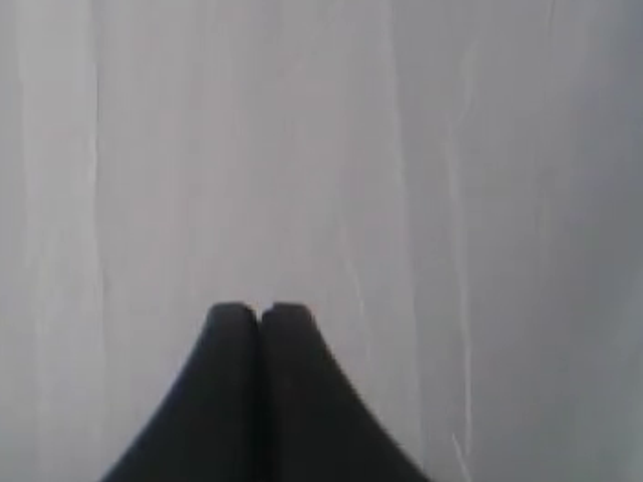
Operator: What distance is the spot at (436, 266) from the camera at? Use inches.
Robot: The camera is 25.4 inches from the spot at (436, 266).
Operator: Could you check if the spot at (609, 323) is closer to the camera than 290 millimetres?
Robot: No.
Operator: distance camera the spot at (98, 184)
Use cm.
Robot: Its depth is about 63.8 centimetres.
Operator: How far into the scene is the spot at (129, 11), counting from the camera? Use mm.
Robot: 622 millimetres or so.
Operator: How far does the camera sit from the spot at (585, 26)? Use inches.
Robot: The depth is 24.5 inches.
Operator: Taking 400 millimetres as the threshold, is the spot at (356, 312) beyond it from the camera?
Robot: Yes.
